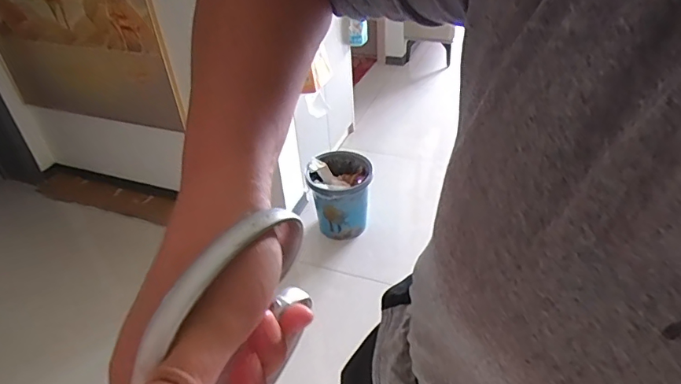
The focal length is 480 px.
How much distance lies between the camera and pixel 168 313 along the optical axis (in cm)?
16.9

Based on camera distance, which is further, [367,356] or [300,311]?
[367,356]

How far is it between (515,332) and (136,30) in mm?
1720

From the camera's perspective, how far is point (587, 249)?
0.183m

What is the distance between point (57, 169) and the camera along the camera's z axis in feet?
7.653

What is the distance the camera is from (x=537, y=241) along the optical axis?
0.194 meters

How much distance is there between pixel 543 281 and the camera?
0.625ft

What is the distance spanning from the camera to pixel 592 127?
0.182 m

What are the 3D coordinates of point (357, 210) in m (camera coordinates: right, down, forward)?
(0.064, 0.069, 1.806)

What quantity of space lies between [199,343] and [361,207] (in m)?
1.646

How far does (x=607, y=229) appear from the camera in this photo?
0.178m

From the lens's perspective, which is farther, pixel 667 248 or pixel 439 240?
pixel 439 240

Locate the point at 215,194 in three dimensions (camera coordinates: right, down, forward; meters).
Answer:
(-0.054, 0.001, 0.205)

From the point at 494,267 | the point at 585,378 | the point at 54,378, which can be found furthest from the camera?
the point at 54,378

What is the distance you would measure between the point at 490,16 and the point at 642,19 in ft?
0.242

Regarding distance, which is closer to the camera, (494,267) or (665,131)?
(665,131)

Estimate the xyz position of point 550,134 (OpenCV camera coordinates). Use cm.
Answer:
(8.4, -2.3, 19.2)

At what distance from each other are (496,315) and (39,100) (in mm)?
2326

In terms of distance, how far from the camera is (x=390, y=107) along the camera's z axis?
2800 millimetres

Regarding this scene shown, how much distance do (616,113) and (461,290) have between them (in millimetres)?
100

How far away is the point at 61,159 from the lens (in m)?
2.257

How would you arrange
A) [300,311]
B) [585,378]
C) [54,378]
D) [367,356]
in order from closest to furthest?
1. [585,378]
2. [300,311]
3. [367,356]
4. [54,378]

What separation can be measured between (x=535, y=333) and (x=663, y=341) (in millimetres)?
43
